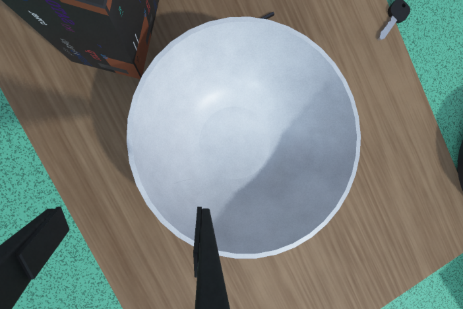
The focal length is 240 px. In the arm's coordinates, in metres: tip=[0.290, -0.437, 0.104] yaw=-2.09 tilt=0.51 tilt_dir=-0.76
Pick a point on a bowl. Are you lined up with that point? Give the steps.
Bowl: pixel (244, 135)
Going straight down, the gripper lands at: (152, 193)
Offset right in the picture ≈ 0.071 m
Offset up in the picture ≈ 0.041 m
Picture right, in the arm's axes = (cos(yaw), sin(yaw)) = (cos(-2.09), sin(-2.09)) = (-0.496, -0.868)
Picture up, in the arm's axes = (-sin(yaw), cos(yaw)) = (0.868, -0.496)
Move = offset right · picture right + offset up · picture up = 0.071 · (-0.496, -0.868) + 0.041 · (0.868, -0.496) = (0.000, -0.082) m
New position = tip + move = (0.290, -0.437) + (0.000, -0.082) = (0.290, -0.519) m
Distance to move = √(0.000² + (-0.082)²) = 0.082 m
Lined up (within 0.02 m)? 0.082 ≥ 0.02, so no
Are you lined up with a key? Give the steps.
Key: pixel (395, 16)
Going straight down, the gripper lands at: (152, 193)
Offset right in the picture ≈ 0.218 m
Offset up in the picture ≈ 0.156 m
Picture right, in the arm's axes = (cos(yaw), sin(yaw)) = (cos(-2.09), sin(-2.09)) = (-0.496, -0.868)
Picture up, in the arm's axes = (-sin(yaw), cos(yaw)) = (0.868, -0.496)
Move = offset right · picture right + offset up · picture up = 0.218 · (-0.496, -0.868) + 0.156 · (0.868, -0.496) = (0.027, -0.267) m
New position = tip + move = (0.290, -0.437) + (0.027, -0.267) = (0.317, -0.704) m
Distance to move = √(0.027² + (-0.267)²) = 0.268 m
Lined up (within 0.02 m)? 0.268 ≥ 0.02, so no
